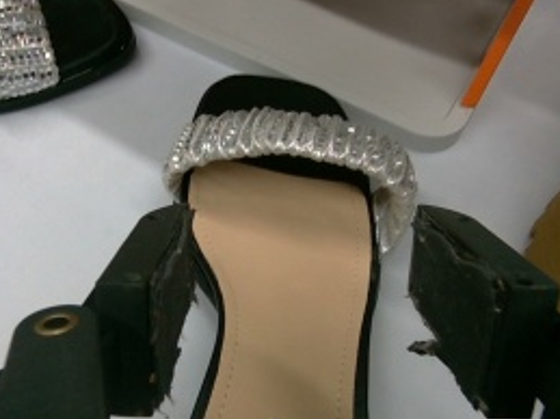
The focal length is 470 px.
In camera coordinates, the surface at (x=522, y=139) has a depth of 24.2 cm.
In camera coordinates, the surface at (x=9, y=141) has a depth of 22.4 cm.
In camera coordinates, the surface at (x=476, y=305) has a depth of 7.8 cm.
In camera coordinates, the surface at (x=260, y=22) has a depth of 26.8 cm.
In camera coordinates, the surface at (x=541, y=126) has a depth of 24.8 cm.
